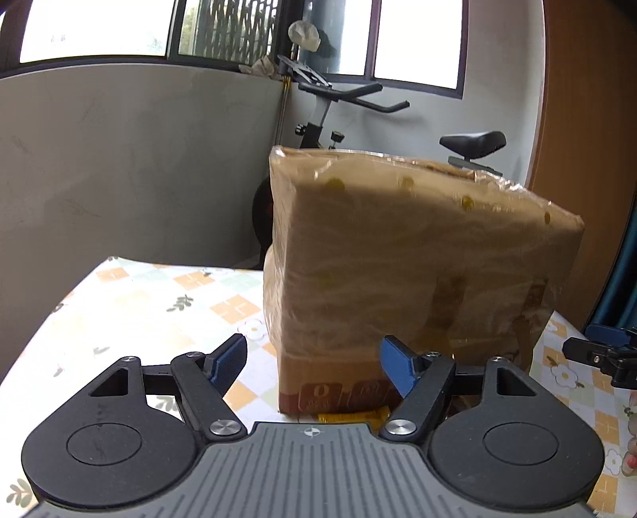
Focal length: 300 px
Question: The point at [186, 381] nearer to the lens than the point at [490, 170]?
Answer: yes

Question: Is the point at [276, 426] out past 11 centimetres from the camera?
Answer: no

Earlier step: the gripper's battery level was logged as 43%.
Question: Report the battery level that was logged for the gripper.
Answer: 43%

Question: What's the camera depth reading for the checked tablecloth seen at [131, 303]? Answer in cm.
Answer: around 39.4 centimetres

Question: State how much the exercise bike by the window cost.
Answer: Can't tell from the photo

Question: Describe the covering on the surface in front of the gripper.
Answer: It is a pale tablecloth with checked patches, flowers and leaf sprigs.

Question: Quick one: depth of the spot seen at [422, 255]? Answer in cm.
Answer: around 18.9 centimetres

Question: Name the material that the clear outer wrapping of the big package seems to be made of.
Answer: Thin, see-through plastic

